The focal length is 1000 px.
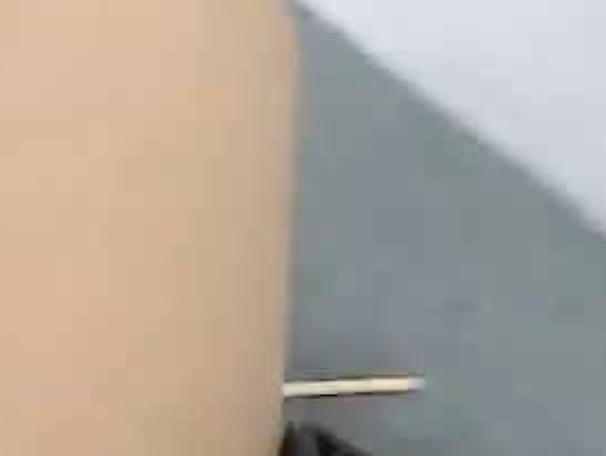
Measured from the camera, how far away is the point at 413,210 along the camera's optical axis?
1.707 feet

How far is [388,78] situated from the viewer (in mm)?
566

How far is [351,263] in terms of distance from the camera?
484 millimetres

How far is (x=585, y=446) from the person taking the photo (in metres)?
0.49

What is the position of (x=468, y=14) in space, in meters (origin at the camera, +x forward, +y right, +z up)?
(0.579, 0.096, 0.123)

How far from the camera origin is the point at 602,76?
0.56 metres

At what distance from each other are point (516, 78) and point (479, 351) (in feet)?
0.59

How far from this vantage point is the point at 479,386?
48.1 centimetres

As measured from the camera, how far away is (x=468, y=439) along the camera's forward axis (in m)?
0.46

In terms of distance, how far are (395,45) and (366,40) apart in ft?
0.07

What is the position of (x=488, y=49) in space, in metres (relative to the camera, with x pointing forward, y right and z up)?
(0.586, 0.109, 0.105)

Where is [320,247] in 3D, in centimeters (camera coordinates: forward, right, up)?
(48.1, 0.9, -1.0)

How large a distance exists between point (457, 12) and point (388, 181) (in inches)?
4.93

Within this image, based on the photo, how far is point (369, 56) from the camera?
56.9 cm

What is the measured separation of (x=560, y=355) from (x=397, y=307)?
0.321 feet

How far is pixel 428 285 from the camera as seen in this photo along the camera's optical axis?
49.9 cm

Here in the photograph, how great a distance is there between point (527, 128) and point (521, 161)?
0.03 m

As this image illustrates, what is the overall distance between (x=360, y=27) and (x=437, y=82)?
0.06 metres
